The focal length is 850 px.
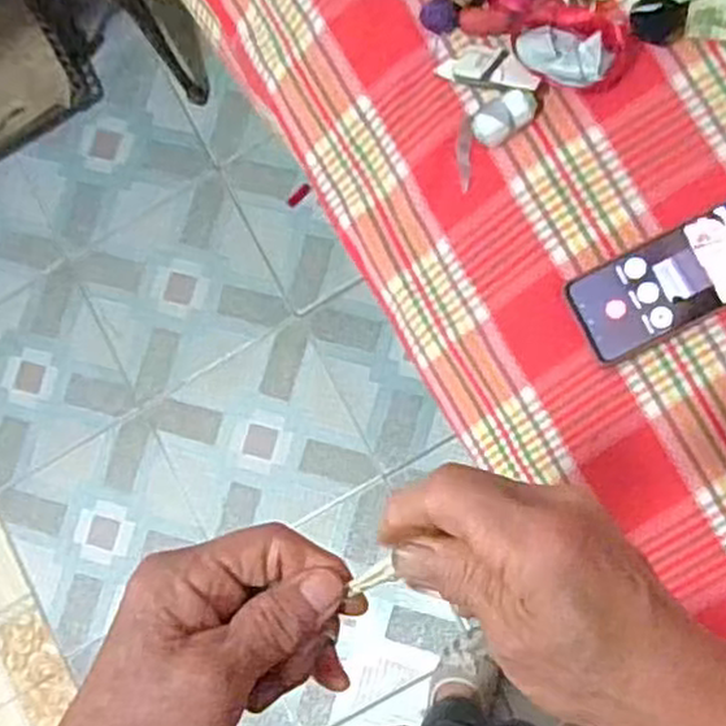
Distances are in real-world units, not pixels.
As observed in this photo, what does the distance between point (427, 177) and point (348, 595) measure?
502 mm

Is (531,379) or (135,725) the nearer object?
(135,725)

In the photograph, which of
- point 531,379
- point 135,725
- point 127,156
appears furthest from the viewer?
point 127,156

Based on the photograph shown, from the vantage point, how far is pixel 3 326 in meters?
1.669

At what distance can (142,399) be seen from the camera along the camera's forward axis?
1538mm

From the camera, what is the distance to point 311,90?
820 millimetres

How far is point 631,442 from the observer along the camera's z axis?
0.642 metres

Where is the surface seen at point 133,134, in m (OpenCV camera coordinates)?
(-0.386, -0.388, 1.694)

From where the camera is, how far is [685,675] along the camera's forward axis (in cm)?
26.8

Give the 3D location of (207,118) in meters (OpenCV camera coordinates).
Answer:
(-0.253, -0.414, 1.662)

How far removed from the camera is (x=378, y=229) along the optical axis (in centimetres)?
79.0

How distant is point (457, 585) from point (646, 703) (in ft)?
0.260

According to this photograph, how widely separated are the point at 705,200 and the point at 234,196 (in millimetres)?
1043

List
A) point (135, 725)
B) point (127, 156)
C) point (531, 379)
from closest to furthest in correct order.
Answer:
1. point (135, 725)
2. point (531, 379)
3. point (127, 156)

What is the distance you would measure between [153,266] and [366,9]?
89.3 cm

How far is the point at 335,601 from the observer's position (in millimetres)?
331

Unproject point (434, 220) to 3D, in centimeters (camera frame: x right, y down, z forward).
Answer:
(6.8, -11.7, 75.9)

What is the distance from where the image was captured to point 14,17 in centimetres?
166.2

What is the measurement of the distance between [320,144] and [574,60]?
9.59 inches

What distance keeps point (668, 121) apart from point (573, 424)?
257mm

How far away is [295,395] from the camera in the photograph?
146.5 centimetres
